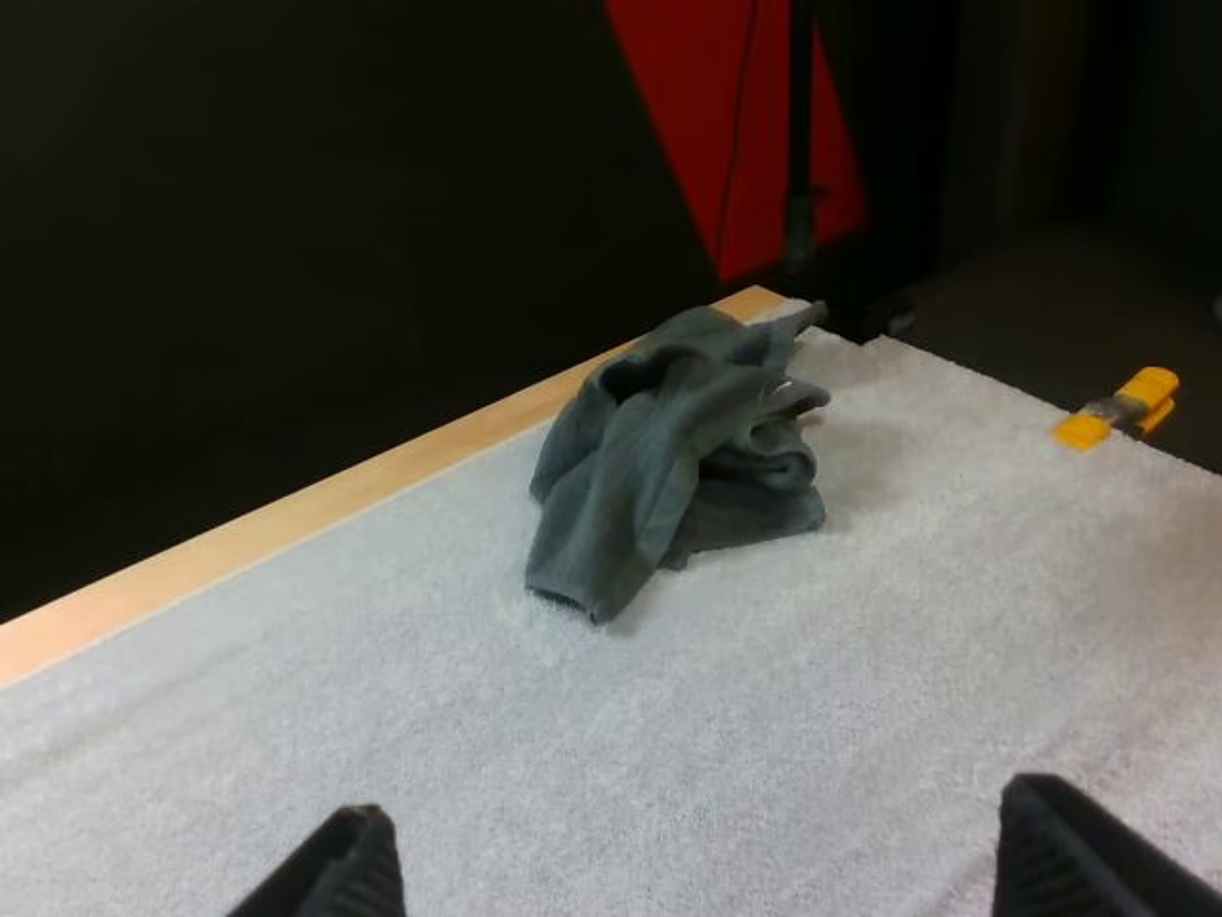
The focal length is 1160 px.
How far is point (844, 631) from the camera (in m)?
0.624
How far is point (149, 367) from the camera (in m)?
1.037
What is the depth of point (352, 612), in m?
0.650
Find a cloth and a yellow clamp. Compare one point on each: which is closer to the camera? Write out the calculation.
Cloth: pixel (676, 457), depth ≈ 65.7 cm
Yellow clamp: pixel (1142, 402), depth ≈ 80.0 cm
Compare the depths: 65.7 < 80.0
Answer: cloth
